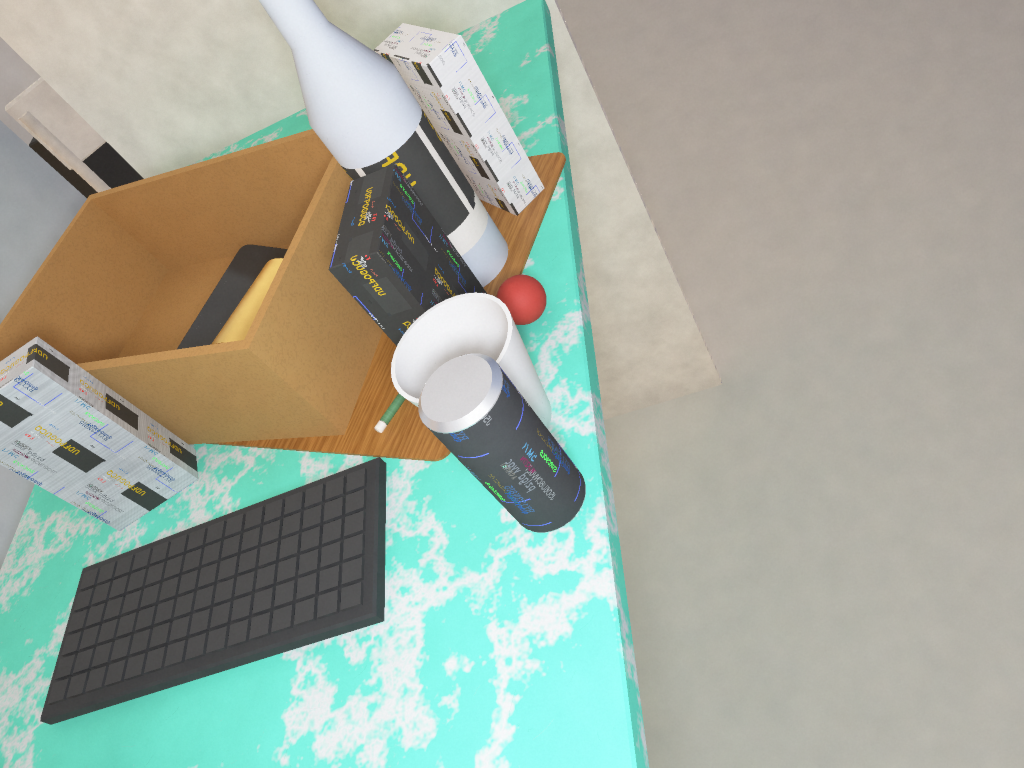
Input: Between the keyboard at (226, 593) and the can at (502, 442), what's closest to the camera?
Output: The can
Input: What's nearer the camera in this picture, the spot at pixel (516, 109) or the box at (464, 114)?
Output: The box at (464, 114)
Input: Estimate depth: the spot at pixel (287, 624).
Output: 0.559 m
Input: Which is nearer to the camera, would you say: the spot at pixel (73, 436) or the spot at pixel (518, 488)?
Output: The spot at pixel (518, 488)
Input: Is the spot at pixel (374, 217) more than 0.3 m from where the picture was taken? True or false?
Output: True
